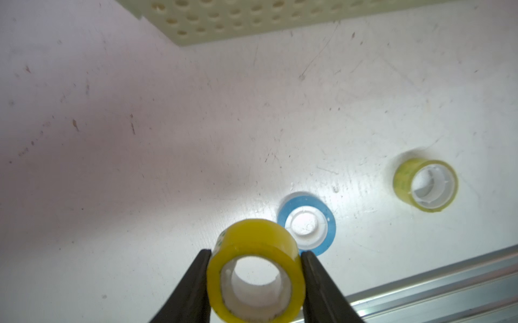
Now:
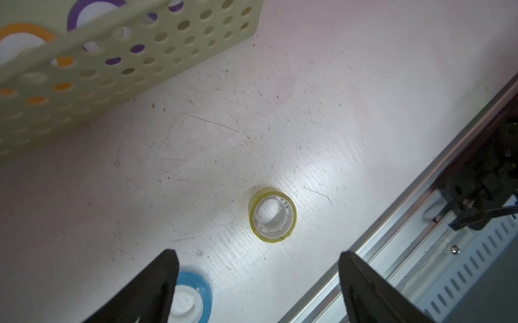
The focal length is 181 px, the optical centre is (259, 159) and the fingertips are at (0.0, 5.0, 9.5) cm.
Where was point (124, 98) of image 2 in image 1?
[331, 18]
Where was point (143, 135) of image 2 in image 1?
[333, 60]
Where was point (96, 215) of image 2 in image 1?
[267, 116]
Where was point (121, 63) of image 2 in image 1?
out of view
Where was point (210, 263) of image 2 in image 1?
[341, 203]
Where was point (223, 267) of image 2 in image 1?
[350, 213]
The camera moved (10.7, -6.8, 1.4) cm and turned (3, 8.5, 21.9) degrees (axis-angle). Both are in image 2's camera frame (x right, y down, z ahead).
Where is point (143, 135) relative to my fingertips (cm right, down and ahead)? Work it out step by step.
In image 1: (333, 60)
Lens distortion: small
With the camera's turn undone = (333, 60) rotated by (-3, -8.5, -21.9) degrees = (265, 61)
Parallax in x = 265 - 143 = 122 px
Pixels from centre = 265 - 259 = 6 px
Depth = (focal length × move right - pixels from centre × move ahead) / parallax = (181 × 10.7 - 6 × 1.4) / 122 = (1936.7 - 8.4) / 122 = 1928.3 / 122 = 15.8 cm
Right of the camera ≈ -10.2 cm
Down from the camera ≈ -1.9 cm
Offset = (right, down, depth) - fingertips = (-10.2, -1.9, 15.8) - (0.0, 5.0, 9.5) = (-10.2, -6.9, 6.3) cm
Between the fingers? no
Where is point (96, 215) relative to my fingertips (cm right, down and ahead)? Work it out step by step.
In image 1: (267, 116)
Lens distortion: small
With the camera's turn undone = (267, 116) rotated by (-3, -8.5, -21.9) degrees = (226, 130)
Parallax in x = 226 - 96 = 130 px
Pixels from centre = 226 - 259 = -33 px
Depth = (focal length × move right - pixels from centre × move ahead) / parallax = (181 × 10.7 - (-33) × 1.4) / 130 = (1936.7 - (-46.2)) / 130 = 1982.9 / 130 = 15.3 cm
Right of the camera ≈ -13.8 cm
Down from the camera ≈ 4.5 cm
Offset = (right, down, depth) - fingertips = (-13.8, 4.5, 15.3) - (0.0, 5.0, 9.5) = (-13.8, -0.5, 5.8) cm
Between the fingers? no
